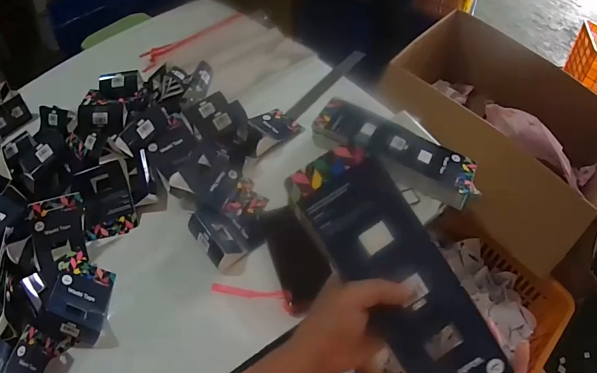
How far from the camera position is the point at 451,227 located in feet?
3.47

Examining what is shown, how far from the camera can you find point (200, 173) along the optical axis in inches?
24.14

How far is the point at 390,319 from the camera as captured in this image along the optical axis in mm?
324

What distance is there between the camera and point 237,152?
0.65m

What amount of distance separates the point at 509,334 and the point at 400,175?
501 mm

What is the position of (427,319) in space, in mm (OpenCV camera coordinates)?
(109, 108, 318)

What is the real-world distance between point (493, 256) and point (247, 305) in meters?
0.69

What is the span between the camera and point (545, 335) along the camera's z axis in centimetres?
77.1

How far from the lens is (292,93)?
0.79 meters

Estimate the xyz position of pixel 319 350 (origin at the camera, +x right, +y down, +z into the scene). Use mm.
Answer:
(18, 133, 313)

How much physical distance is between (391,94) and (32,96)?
2.946 ft

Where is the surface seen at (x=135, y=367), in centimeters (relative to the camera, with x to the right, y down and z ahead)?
(-21.1, 22.4, 45.6)

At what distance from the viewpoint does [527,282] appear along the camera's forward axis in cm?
85.1

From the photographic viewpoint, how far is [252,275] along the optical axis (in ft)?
1.78

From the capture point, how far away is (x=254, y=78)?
0.82 metres
